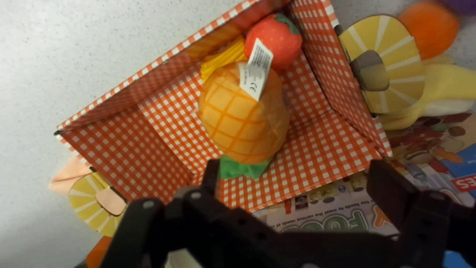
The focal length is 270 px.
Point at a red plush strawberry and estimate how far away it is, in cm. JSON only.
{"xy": [275, 30], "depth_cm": 24.2}
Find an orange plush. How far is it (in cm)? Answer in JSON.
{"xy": [245, 123], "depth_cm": 22.9}
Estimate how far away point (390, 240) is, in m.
0.09
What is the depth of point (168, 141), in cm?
36.9
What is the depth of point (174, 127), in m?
0.36
